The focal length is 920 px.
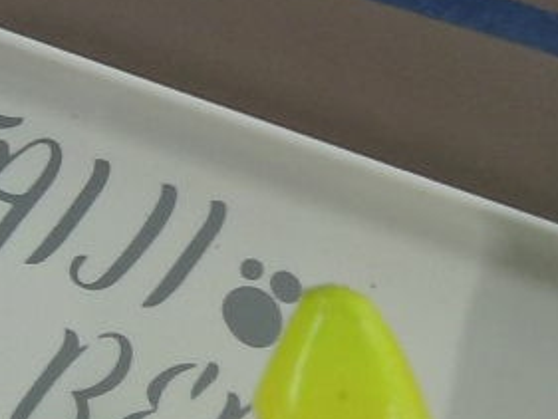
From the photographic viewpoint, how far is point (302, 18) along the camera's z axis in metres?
0.22

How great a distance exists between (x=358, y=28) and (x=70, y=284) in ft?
0.29

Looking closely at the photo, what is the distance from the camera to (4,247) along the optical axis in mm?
211

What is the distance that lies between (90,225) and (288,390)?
0.276 feet

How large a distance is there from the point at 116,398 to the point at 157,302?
2.3 cm

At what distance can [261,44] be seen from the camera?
21.6 centimetres

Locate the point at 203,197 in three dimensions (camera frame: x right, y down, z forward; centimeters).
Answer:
(-1.7, -0.3, 21.1)

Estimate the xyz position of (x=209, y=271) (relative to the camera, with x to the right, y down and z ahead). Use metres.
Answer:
(-0.016, 0.014, 0.210)

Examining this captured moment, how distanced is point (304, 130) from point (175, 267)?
0.04 m

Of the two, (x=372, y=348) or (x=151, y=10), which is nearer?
(x=372, y=348)

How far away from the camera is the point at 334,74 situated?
0.705 feet

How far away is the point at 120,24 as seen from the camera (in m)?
0.22

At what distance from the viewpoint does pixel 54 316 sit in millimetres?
210

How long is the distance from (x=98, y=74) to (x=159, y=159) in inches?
0.94

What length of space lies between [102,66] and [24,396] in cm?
7.7

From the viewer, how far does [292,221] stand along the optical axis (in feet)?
0.69

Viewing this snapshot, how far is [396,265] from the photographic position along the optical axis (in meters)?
0.21

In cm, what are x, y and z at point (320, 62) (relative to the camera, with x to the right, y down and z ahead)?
(1.0, -3.4, 21.5)

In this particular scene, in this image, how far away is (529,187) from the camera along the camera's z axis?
0.697ft

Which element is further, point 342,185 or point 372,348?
point 342,185
